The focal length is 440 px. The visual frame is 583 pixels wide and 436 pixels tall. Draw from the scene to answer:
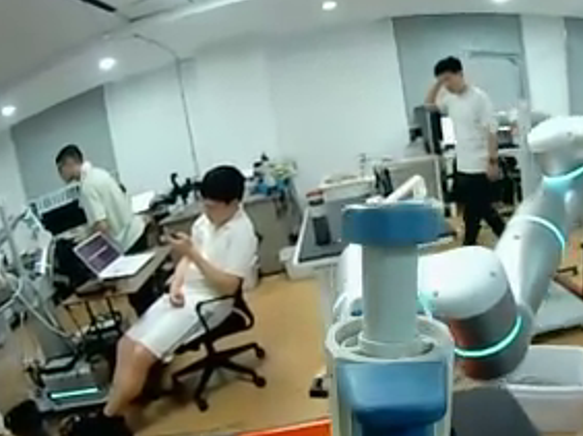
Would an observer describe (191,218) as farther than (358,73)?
No

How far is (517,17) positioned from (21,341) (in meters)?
7.078

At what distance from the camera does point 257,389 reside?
90.58 inches

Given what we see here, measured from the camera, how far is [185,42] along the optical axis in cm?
441.3

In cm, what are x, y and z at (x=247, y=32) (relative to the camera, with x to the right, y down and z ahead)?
(-57.7, -209.9, 464.0)

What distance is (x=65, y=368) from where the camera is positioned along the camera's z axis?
7.760 ft

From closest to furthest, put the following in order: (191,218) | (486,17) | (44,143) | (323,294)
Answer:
(323,294)
(191,218)
(486,17)
(44,143)

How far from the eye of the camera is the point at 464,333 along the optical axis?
0.448 metres

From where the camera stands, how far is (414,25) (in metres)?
4.966

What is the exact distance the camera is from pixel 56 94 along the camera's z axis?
185.40 inches

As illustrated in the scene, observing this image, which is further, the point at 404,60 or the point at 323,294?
the point at 404,60

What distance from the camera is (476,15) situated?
4.880m

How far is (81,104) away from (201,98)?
1.756m

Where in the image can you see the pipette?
(387,401)

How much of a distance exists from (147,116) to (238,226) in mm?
3641

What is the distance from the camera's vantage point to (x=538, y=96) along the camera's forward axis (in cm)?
504.4

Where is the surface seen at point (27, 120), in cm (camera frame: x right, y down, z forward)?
(-377.8, -151.0, 532.2)

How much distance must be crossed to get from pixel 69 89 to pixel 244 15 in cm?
242.7
